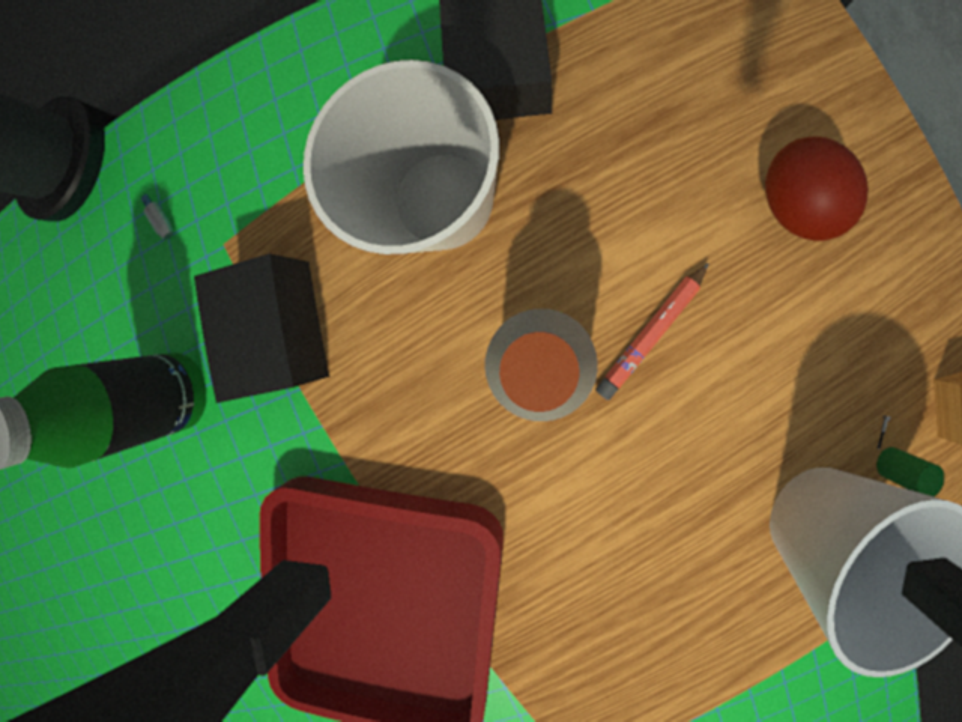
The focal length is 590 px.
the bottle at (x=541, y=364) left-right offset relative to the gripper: left by 22 millimeters
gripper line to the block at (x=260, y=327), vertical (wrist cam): up by 46 millimeters
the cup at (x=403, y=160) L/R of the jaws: left
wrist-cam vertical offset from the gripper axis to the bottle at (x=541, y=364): up by 31 millimeters
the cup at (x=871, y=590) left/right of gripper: right
